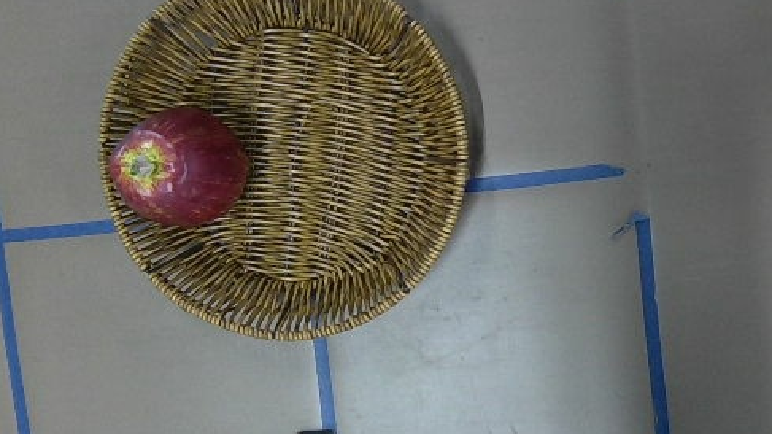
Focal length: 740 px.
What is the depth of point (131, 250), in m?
0.500
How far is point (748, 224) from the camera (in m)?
0.508
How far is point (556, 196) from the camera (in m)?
0.517
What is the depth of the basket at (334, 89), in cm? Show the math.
Actual span ~ 25.1 cm
Edge pixels: (100, 151), (467, 151)
Span in pixels = 467 - 100 = 367 px
Distance from the camera = focal length * actual span / span in pixels = 740 * 25.1 / 367 = 50.6 cm
